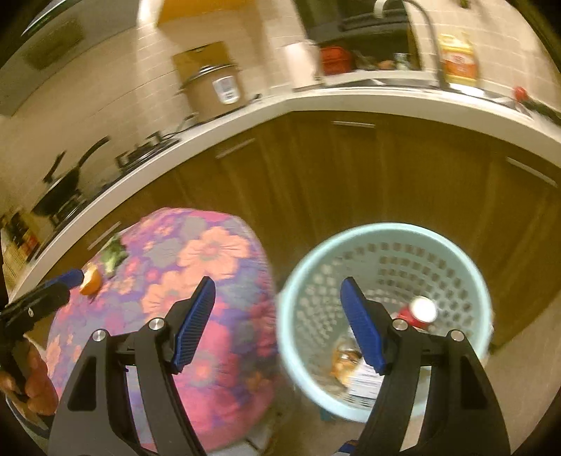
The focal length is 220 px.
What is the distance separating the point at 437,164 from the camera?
40.0cm

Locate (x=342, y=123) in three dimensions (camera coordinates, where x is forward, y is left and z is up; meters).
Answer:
(0.561, -0.184, 0.307)

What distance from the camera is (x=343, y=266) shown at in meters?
0.332

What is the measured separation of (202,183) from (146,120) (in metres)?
0.663

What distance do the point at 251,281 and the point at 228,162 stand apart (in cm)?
50.5

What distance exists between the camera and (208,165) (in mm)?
621

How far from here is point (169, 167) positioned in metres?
0.544

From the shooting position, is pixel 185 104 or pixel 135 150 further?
pixel 185 104

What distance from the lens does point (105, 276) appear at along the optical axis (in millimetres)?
342

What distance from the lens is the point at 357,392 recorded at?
0.236 m

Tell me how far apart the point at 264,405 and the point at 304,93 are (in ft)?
2.864

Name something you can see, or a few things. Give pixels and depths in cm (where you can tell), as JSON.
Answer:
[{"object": "wooden cabinets", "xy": [368, 175], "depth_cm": 61.8}, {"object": "basket", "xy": [470, 281]}]

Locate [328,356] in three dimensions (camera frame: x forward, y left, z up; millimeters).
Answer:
(347, -91, -240)

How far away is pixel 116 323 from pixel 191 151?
0.494 meters

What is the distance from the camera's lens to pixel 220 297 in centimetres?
22.7

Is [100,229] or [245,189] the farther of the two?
[245,189]

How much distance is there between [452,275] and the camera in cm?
23.2
